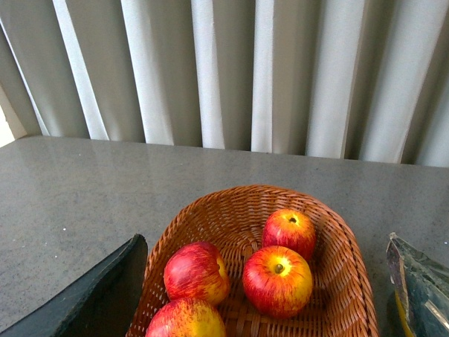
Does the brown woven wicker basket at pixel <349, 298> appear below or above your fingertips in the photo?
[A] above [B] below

B

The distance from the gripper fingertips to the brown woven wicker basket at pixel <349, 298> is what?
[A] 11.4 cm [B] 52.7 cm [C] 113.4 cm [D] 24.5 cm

D

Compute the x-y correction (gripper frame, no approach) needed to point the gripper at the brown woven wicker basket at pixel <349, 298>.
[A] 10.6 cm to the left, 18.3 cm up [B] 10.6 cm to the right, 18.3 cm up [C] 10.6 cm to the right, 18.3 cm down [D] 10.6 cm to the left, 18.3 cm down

C

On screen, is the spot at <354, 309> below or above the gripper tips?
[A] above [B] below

B

